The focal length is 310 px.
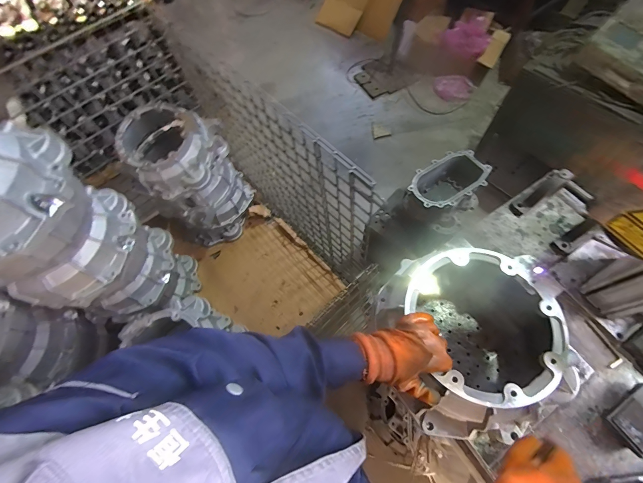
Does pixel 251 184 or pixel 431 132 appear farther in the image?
pixel 431 132

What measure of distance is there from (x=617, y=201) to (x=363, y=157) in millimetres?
1635

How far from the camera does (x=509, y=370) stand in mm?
576

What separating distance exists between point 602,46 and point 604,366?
43.46 inches

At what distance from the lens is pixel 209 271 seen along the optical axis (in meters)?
1.36

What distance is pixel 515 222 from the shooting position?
0.72 meters

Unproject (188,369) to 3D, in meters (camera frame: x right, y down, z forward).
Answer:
(-0.126, 0.121, 0.289)

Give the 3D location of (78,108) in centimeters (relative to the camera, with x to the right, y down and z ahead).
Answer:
(-139.8, -76.8, 176.0)

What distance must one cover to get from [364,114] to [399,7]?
920 mm

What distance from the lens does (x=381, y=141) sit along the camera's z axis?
6.298 ft

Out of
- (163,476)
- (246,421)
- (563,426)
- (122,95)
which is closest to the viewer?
(163,476)

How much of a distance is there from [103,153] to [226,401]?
189.3 cm

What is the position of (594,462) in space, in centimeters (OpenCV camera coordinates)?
(46.0, 37.2, 51.5)

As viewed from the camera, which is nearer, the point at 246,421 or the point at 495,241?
the point at 246,421

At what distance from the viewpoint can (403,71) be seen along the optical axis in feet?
6.83

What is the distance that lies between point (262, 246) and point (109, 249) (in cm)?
69.5

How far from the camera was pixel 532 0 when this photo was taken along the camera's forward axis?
6.355ft

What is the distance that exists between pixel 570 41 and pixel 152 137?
1674 mm

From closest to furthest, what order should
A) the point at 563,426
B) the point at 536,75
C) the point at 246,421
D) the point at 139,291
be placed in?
the point at 246,421 < the point at 563,426 < the point at 139,291 < the point at 536,75

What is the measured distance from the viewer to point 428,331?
0.45 m

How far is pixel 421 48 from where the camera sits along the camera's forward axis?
2.03 m

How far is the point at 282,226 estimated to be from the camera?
4.698ft
